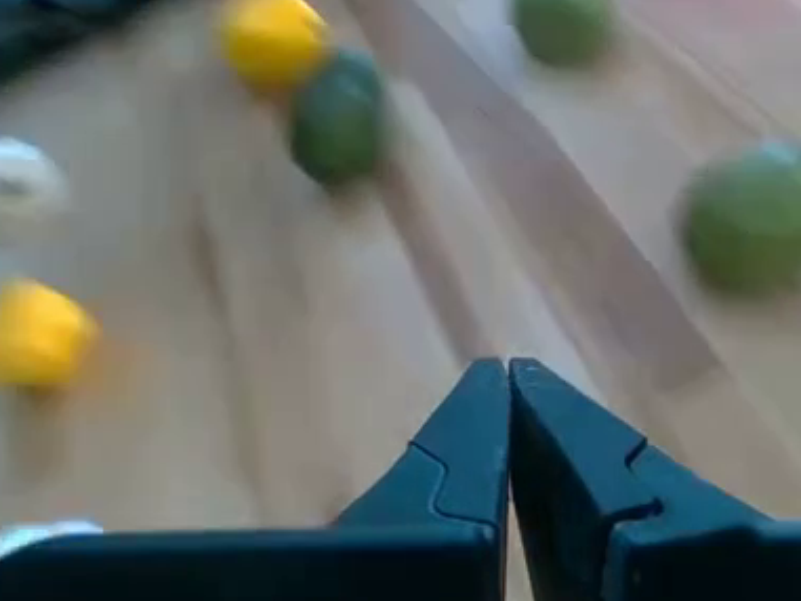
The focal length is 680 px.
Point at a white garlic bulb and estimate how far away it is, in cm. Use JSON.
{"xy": [3, 188], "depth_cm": 29.0}
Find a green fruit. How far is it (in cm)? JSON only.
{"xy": [768, 198], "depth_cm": 23.1}
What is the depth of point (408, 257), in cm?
31.4
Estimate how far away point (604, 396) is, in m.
0.25
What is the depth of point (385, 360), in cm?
28.8
